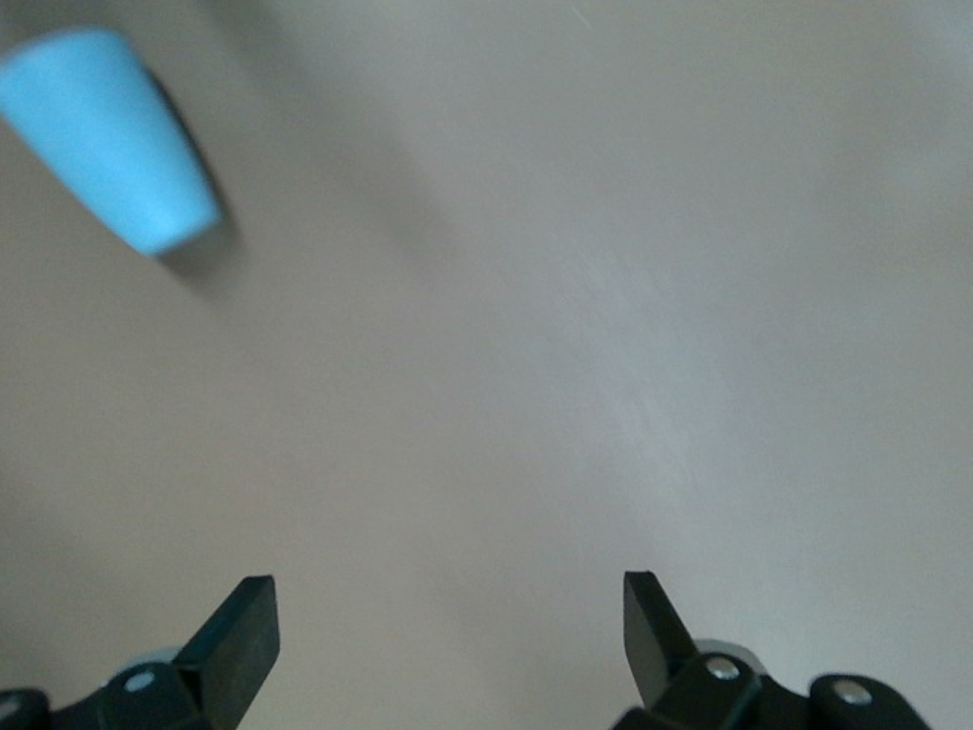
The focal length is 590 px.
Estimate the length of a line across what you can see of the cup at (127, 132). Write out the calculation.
Real size: about 8.2 cm
Endpoints: (63, 183), (171, 97)
Size in the image = sqrt((171 - 63)^2 + (183 - 97)^2) = 138 px
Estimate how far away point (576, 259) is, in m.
0.398
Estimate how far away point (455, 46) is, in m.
0.354
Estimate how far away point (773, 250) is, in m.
0.399
